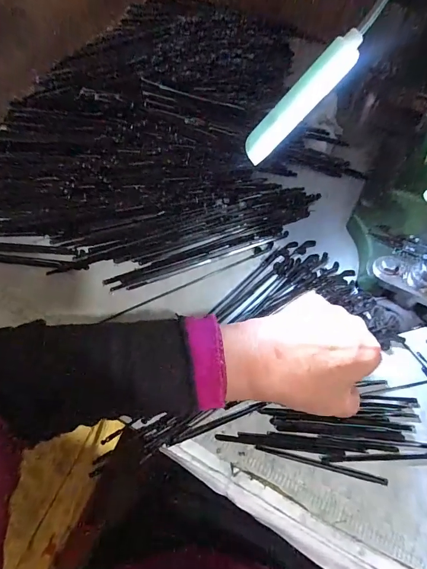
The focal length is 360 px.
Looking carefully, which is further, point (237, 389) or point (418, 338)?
point (418, 338)

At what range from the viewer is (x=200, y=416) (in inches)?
11.66

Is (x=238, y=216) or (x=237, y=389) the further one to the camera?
(x=238, y=216)

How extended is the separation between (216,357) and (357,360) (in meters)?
0.092

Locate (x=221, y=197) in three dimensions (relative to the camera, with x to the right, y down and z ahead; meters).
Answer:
(0.008, -0.091, 0.383)

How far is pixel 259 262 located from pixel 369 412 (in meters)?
0.166

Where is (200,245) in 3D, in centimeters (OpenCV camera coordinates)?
(-1.3, -4.0, 36.9)

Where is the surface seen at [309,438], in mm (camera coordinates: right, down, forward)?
(77, 123, 290)

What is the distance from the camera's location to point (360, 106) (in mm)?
432

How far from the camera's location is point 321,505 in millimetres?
269

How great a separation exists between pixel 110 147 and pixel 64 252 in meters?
0.131

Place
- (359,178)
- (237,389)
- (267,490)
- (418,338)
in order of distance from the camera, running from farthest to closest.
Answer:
(359,178), (418,338), (267,490), (237,389)

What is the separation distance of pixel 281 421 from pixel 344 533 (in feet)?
0.276

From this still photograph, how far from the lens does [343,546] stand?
0.254 m

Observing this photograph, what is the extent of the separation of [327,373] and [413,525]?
14.1 centimetres

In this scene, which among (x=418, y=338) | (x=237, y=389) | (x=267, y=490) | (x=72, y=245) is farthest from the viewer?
(x=72, y=245)

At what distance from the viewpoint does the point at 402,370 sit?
0.314m

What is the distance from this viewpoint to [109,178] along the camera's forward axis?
0.394 m

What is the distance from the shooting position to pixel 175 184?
38.5cm

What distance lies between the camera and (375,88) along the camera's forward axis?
1.395 feet

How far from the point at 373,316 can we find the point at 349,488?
0.145 meters

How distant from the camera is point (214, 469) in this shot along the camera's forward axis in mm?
278

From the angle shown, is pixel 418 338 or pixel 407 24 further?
pixel 407 24
